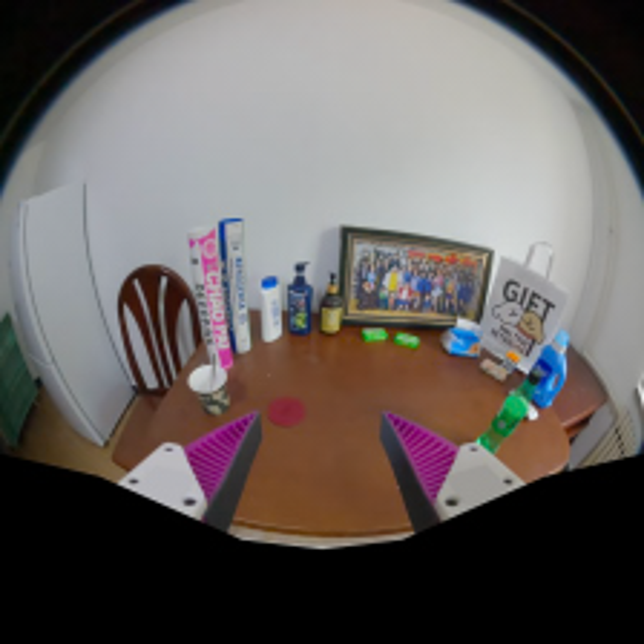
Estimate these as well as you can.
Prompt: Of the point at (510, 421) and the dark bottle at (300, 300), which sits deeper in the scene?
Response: The dark bottle.

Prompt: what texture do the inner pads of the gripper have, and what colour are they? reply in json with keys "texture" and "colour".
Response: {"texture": "ridged", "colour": "magenta"}

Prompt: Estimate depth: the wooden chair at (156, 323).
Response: Around 87.1 centimetres.

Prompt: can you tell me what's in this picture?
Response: a two-jawed gripper is reaching over a brown wooden table that has bottles, tall tubes, a cup, a framed group photo and a paper bag on it, with a white wall behind.

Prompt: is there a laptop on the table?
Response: no, there isn't one

